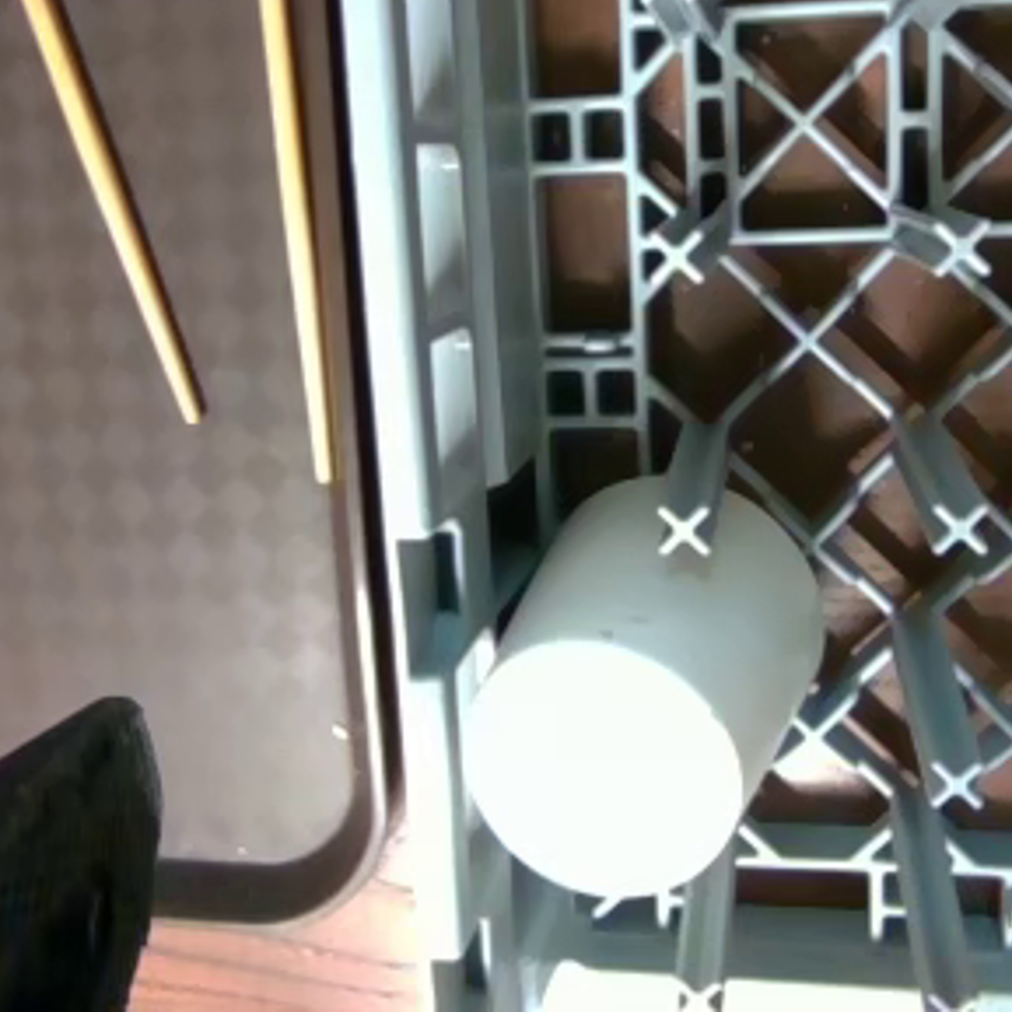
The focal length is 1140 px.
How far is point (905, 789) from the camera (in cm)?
31.2
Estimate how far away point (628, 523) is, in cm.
27.2
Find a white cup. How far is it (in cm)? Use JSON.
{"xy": [632, 712], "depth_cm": 22.8}
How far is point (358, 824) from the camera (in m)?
0.350
